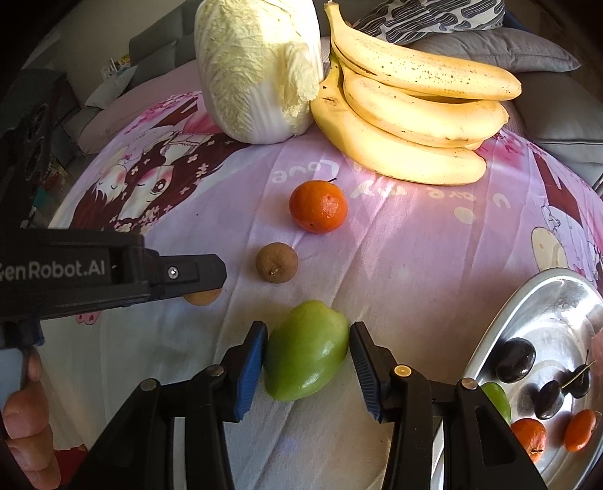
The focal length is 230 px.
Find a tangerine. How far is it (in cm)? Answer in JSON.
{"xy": [319, 206], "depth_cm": 13.6}
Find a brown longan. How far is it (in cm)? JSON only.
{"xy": [277, 262], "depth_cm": 13.3}
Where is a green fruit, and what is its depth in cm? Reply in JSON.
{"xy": [306, 350], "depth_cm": 9.5}
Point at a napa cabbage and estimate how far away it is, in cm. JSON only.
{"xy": [256, 71], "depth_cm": 11.7}
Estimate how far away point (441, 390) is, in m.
0.07
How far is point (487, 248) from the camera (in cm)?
12.9
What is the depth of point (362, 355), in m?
0.09
